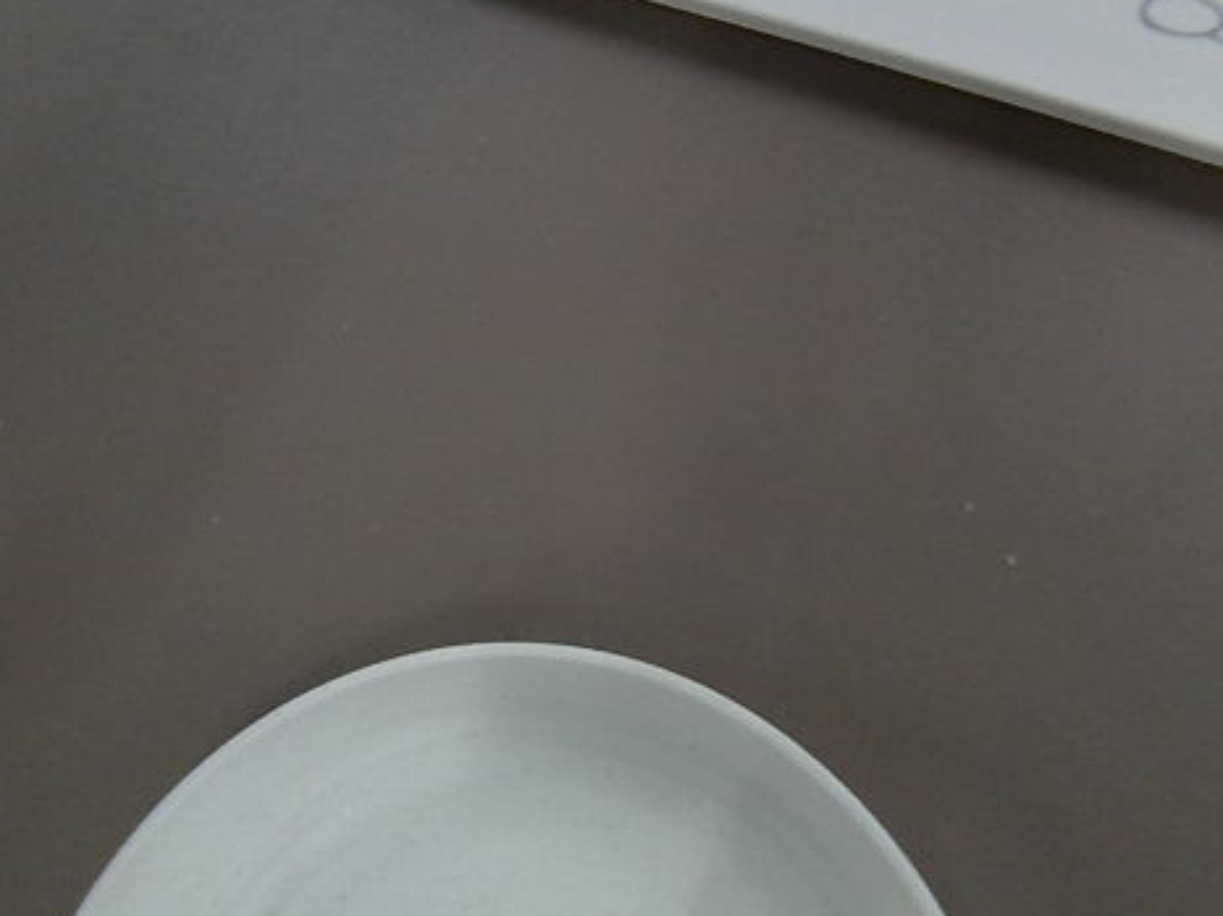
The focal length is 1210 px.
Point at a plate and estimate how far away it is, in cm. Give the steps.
Pixel: (468, 888)
Endpoints: (98, 883), (919, 883)
Span in pixels = 919 - 98 = 821 px
True span ~ 16.1 cm
Distance from the camera = focal length * true span / span in pixels = 1210 * 16.1 / 821 = 23.7 cm
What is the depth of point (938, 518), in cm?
26.6
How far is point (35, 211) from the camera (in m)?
0.359
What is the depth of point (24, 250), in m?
0.355
